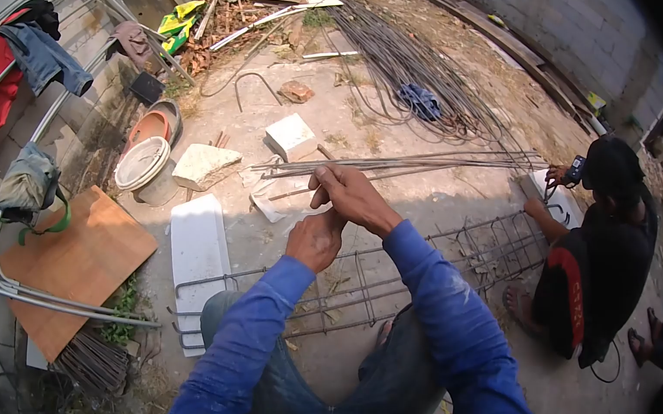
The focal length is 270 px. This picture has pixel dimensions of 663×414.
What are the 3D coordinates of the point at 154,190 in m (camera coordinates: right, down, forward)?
(-0.734, -0.092, 0.937)

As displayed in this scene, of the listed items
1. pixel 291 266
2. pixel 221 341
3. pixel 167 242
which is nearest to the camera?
pixel 221 341

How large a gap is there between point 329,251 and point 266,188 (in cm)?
71.9

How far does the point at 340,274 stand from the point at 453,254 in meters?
0.424

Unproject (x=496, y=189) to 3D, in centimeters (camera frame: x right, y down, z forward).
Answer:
(76.5, -10.4, 105.8)

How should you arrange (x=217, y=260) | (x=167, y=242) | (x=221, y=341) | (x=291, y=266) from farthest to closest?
(x=167, y=242) → (x=217, y=260) → (x=291, y=266) → (x=221, y=341)

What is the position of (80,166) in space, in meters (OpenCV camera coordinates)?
(-1.285, -0.271, 0.917)

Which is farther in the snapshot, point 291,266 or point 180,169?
point 180,169

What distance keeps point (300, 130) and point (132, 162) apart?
0.781 metres

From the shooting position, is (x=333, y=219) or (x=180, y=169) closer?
(x=333, y=219)

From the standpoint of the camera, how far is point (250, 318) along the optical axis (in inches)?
13.33

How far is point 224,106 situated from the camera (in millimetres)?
1377

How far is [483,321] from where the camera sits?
271 mm

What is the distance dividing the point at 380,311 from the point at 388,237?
567 mm

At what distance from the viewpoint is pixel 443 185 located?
3.526 ft

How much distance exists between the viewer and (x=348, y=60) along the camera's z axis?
156.5 cm

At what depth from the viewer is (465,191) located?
106.2 cm

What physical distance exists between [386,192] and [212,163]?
2.390ft

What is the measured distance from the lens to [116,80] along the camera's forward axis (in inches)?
43.68

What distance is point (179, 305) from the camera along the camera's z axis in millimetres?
730

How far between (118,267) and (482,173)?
1.600 metres

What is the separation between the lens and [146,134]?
1254mm

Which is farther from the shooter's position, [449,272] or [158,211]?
[158,211]
